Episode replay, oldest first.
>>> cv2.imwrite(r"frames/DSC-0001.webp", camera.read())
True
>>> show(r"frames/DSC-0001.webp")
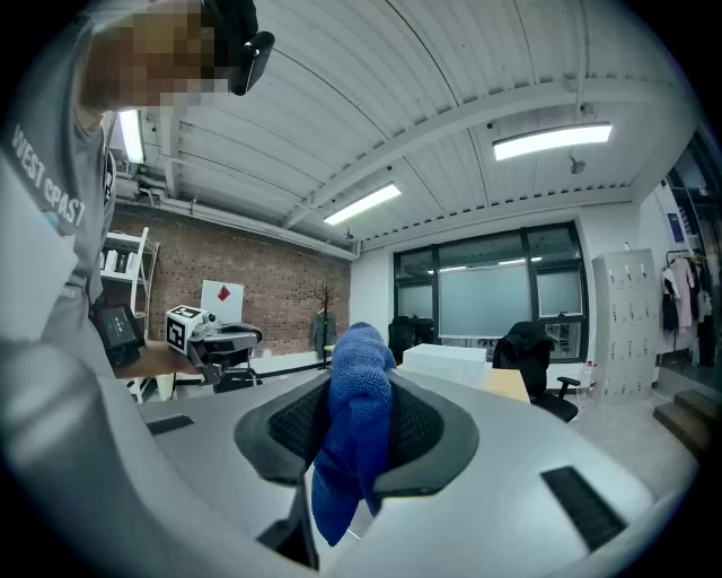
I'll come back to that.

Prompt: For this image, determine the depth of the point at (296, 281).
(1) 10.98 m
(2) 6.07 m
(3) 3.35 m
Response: 3

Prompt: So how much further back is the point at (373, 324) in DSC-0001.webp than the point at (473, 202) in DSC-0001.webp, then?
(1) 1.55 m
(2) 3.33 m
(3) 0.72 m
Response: 1

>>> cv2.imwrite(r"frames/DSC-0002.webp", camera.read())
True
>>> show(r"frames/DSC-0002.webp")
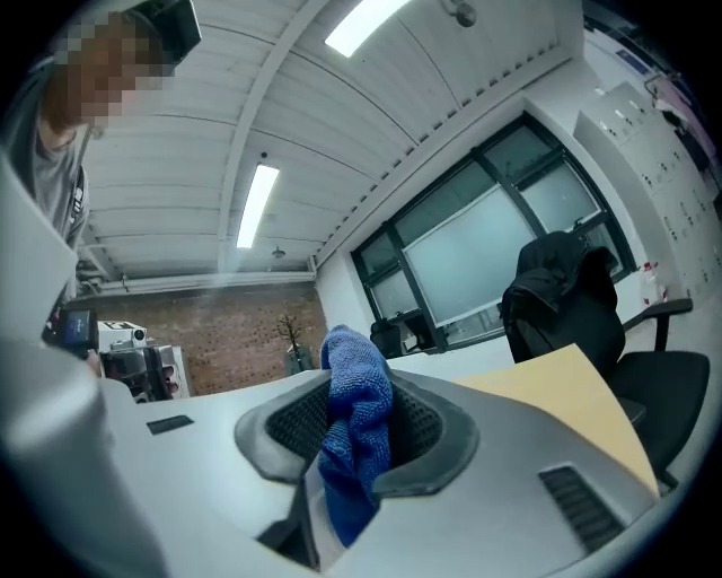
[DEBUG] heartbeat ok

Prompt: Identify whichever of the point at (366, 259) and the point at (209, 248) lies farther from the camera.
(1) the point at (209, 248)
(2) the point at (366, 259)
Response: 2

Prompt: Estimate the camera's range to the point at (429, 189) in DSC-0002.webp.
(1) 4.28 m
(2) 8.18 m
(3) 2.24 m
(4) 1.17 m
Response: 3

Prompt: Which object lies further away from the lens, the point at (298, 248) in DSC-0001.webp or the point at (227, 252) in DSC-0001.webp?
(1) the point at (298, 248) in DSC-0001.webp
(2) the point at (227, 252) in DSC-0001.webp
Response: 1

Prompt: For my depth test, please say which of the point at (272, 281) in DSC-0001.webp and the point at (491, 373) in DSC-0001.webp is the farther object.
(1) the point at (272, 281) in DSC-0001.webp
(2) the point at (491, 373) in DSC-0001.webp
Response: 1

